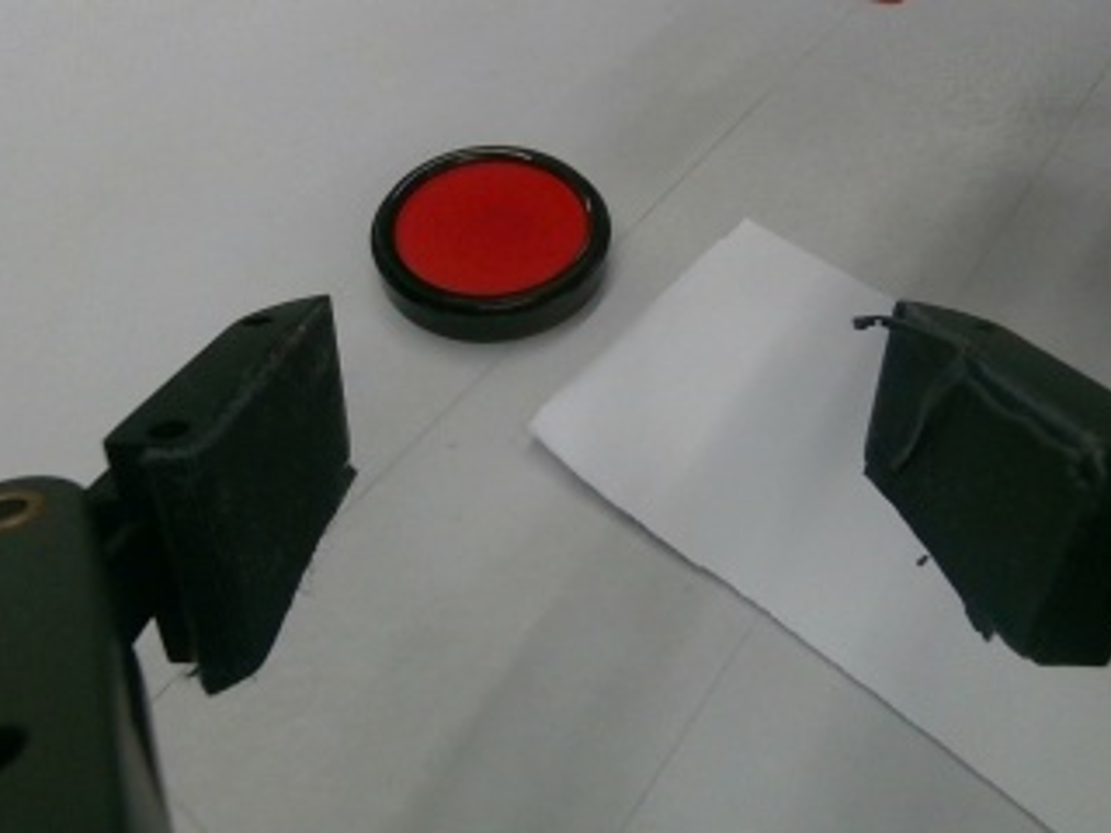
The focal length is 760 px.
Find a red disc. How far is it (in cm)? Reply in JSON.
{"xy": [491, 220], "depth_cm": 21.9}
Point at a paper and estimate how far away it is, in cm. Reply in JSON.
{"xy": [709, 421], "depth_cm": 19.5}
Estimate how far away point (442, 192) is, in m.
0.226
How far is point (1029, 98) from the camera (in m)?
0.270
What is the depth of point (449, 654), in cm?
16.4
